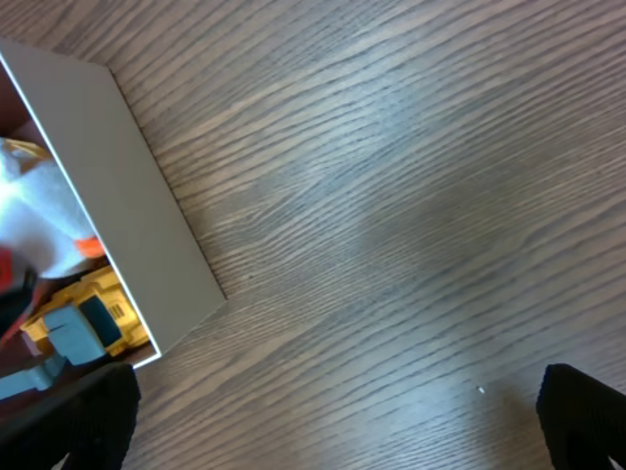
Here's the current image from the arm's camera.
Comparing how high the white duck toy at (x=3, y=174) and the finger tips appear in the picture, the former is higher.
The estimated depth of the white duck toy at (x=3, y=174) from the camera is 25.7 centimeters.
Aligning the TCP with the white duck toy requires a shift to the left.
